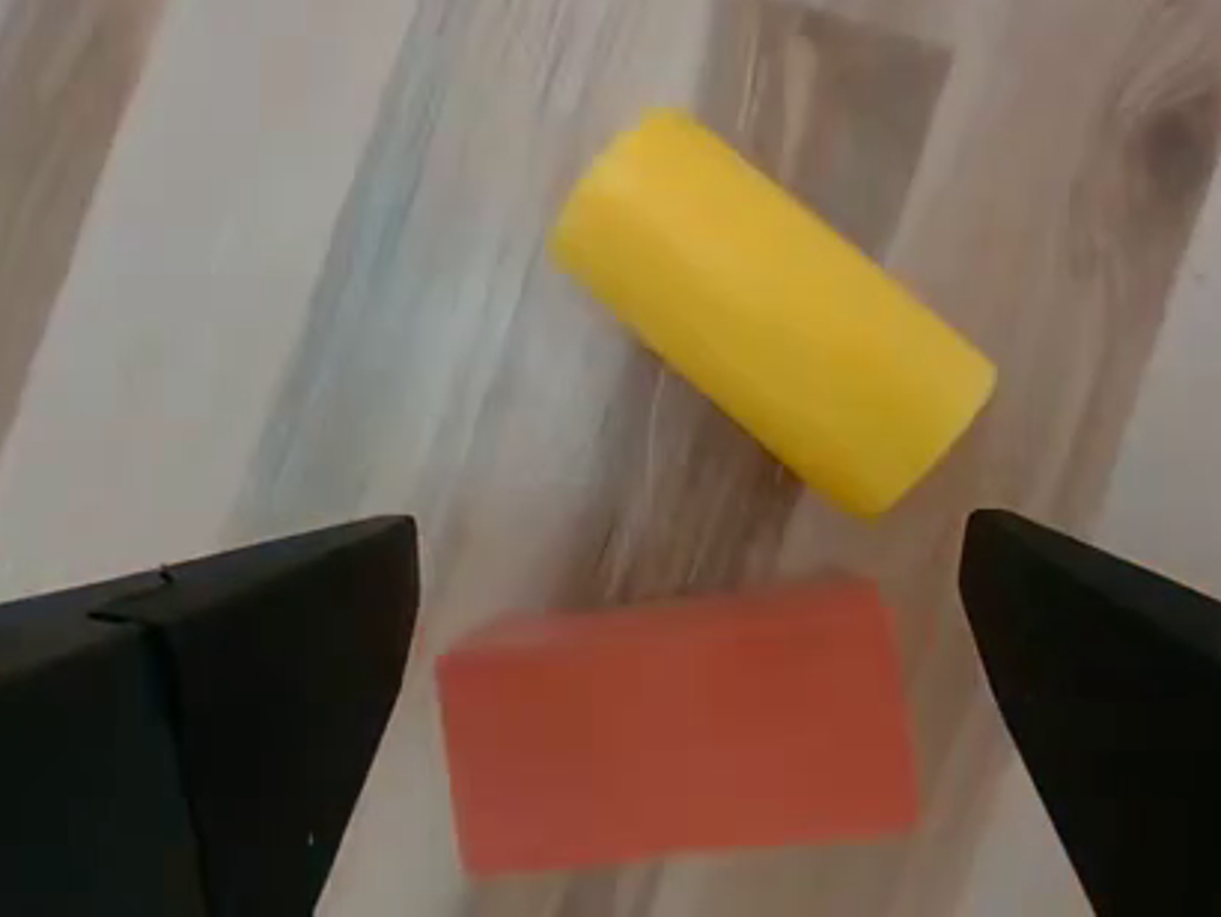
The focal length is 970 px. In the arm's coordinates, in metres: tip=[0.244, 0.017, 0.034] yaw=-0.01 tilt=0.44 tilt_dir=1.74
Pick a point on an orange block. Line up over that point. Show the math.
Orange block: at (689, 724)
Going straight down, the gripper lands at: (690, 530)
Gap right in the picture ~ -0.001 m
Gap up in the picture ~ -0.025 m
Picture right, in the arm's axes = (cos(yaw), sin(yaw)) = (cos(-0.01), sin(-0.01)) = (1.000, -0.010)
Picture up, in the arm's axes = (-sin(yaw), cos(yaw)) = (0.010, 1.000)
Move = gap right * picture right + gap up * picture up = -0.001 * (1.000, -0.010) + (-0.025) * (0.010, 1.000) = (-0.001, -0.025) m
Goal = tip + move = (0.244, 0.017) + (-0.001, -0.025) = (0.243, -0.008) m
Distance to move = sqrt((-0.001)**2 + (-0.025)**2) = 0.025 m
Lined up before the move (within 0.02 m)? 0.025 >= 0.02, so no
